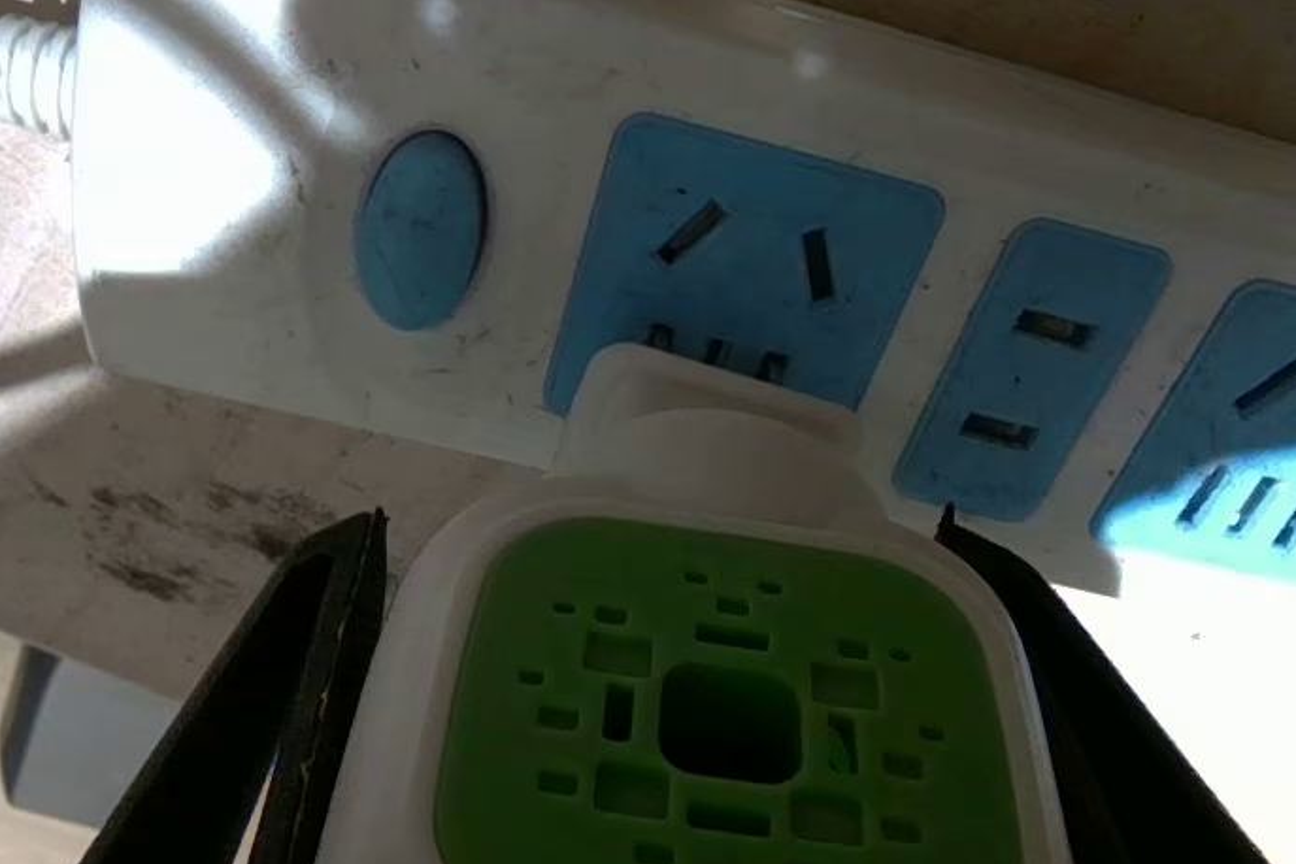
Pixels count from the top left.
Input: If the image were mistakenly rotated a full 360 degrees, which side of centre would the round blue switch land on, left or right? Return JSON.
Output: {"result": "left"}
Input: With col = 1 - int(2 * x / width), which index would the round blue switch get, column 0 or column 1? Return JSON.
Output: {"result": "column 1"}
